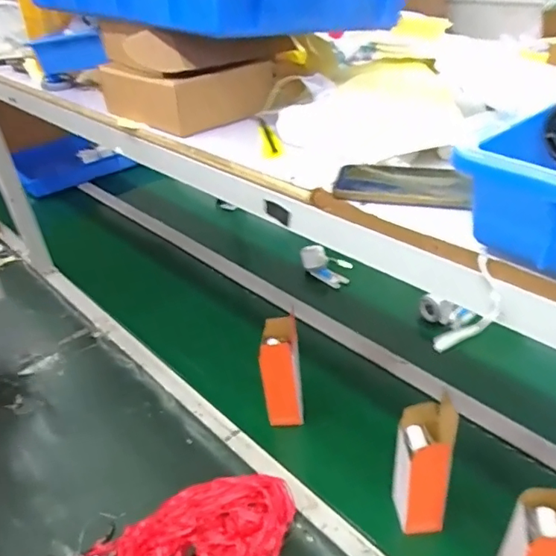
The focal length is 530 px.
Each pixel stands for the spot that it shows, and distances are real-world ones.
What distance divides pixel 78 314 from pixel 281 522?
80.3 centimetres

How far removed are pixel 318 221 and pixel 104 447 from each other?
0.679 m

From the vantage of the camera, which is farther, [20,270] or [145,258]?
[145,258]

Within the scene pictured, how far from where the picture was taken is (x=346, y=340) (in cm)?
116.5

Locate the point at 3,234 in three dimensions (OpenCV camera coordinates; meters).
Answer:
(-0.863, -0.137, 1.659)

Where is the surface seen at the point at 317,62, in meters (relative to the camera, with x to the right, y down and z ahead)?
(0.063, -0.344, 0.845)

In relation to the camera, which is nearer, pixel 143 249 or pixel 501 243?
pixel 501 243

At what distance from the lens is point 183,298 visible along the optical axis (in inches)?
64.29

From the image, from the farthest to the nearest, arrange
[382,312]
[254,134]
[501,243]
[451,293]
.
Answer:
[382,312] > [254,134] > [451,293] > [501,243]

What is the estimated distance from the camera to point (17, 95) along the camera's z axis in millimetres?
1084

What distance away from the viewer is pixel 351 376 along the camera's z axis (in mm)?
1082

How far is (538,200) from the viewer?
1.115 ft

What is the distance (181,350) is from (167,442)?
64.7cm

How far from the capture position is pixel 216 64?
73.0cm

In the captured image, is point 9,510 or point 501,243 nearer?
point 501,243

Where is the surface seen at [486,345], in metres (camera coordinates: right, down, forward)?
(0.446, 0.144, 1.130)

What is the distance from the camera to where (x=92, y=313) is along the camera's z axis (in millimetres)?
1318

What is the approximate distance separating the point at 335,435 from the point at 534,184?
2.634 ft

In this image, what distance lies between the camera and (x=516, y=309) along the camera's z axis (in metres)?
0.411

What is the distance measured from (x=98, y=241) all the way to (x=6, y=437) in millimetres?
904

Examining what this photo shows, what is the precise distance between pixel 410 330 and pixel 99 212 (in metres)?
1.193

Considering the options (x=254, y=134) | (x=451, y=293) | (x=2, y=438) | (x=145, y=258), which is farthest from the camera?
(x=145, y=258)

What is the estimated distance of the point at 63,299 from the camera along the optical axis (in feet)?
4.625
